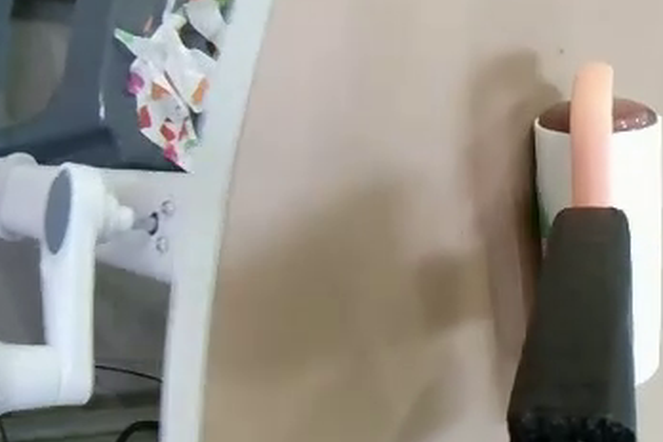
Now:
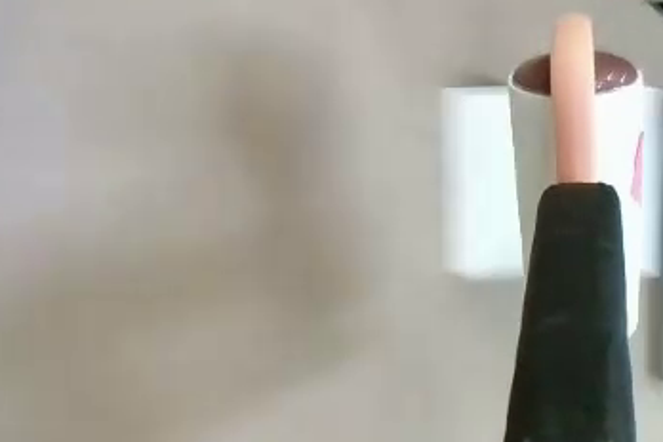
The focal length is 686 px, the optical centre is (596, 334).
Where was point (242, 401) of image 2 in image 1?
hidden
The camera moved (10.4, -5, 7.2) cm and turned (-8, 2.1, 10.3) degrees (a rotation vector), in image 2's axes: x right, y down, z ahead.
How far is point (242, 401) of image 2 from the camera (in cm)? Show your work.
Same point in image 1: hidden, so can't triangulate
Estimated depth ≈ 23.6 cm
